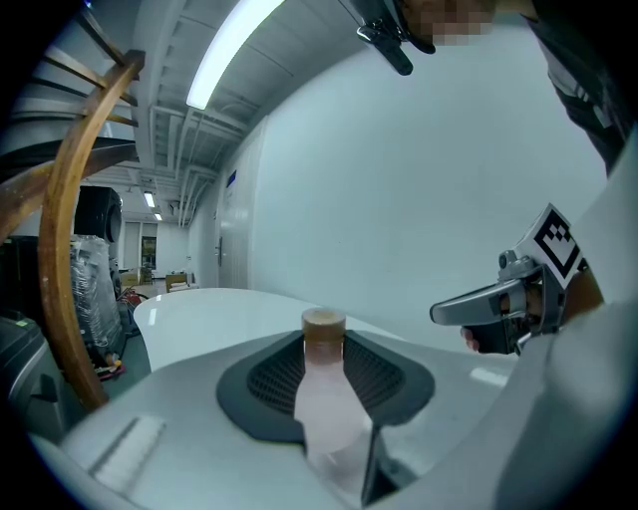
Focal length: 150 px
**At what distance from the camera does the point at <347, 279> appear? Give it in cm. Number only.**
51.3

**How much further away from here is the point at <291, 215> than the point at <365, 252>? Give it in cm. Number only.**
22.8

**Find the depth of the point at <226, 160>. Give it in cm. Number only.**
158.9

